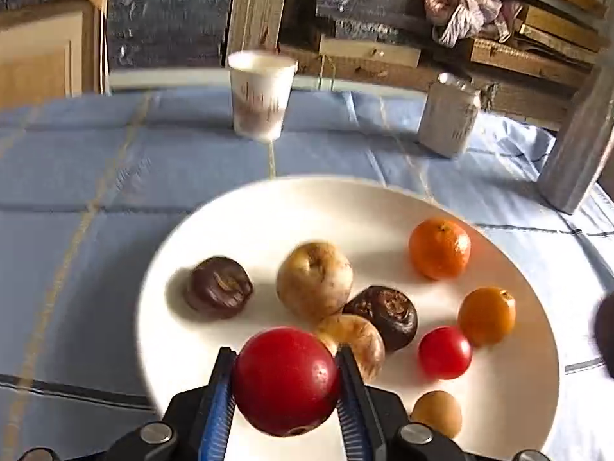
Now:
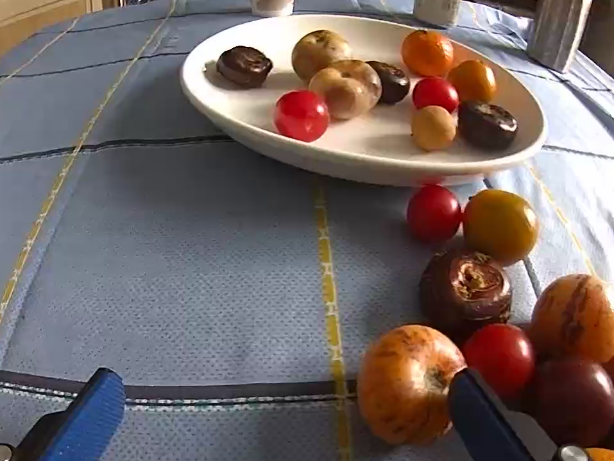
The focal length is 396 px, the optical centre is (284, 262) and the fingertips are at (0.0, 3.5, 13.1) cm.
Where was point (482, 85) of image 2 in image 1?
[502, 330]
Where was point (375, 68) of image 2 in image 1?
[377, 315]
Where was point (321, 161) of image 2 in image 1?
out of view
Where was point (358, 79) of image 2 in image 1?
[358, 358]
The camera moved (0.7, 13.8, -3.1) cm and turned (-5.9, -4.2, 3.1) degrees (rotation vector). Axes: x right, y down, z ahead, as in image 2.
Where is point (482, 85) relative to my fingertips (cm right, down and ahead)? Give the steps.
In image 1: (502, 330)
Lens distortion: too large to triangulate
Estimated depth ≈ 23.8 cm
Right of the camera ≈ 14.3 cm
Down from the camera ≈ -12.8 cm
From the fingertips = (right, down, depth) − fingertips = (14.3, -12.8, 23.8) − (0.0, 3.5, 13.1) = (14.3, -16.3, 10.7) cm
Is that point where the fingertips would close? no
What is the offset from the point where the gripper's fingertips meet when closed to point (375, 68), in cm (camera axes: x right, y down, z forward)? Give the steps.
In image 1: (377, 315)
Lens distortion: too large to triangulate
Estimated depth ≈ 24.9 cm
Right of the camera ≈ 6.4 cm
Down from the camera ≈ -13.7 cm
From the fingertips = (right, down, depth) − fingertips = (6.4, -13.7, 24.9) − (0.0, 3.5, 13.1) = (6.4, -17.2, 11.8) cm
Is that point where the fingertips would close? no
